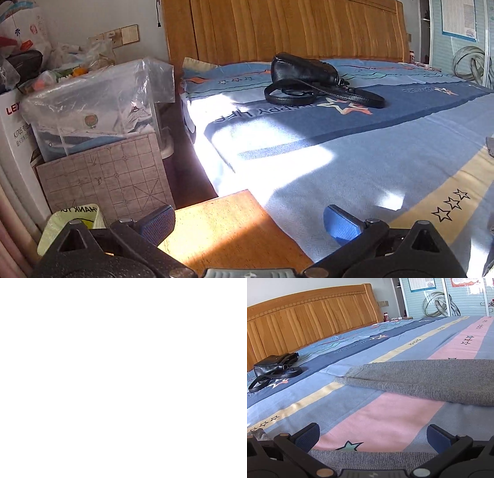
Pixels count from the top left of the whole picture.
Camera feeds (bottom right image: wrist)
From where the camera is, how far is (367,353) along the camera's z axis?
2.201ft

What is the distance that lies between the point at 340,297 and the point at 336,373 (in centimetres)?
133.2

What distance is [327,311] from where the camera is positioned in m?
1.44

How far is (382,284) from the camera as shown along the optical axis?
2.20 metres

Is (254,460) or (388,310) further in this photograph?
(388,310)

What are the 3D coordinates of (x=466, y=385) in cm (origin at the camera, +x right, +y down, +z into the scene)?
(16.1, 1.2, 24.2)

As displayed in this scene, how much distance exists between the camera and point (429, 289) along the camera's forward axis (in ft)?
6.90

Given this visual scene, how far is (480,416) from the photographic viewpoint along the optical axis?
7.10 inches

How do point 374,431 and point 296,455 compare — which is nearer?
point 296,455

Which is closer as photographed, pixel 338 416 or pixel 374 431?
pixel 374 431

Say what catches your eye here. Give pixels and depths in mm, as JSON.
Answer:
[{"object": "bed", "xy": [373, 409], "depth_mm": 272}, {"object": "grey garment", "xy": [461, 383], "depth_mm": 256}]

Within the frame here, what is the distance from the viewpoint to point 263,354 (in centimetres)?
105.7

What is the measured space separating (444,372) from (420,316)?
240.1cm

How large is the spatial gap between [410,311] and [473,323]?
5.835 ft

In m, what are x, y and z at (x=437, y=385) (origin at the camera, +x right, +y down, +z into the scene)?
(0.117, 0.011, 0.271)

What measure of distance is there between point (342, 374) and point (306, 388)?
117mm

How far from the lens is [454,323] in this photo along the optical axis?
3.240 ft

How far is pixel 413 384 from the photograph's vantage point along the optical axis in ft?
0.95
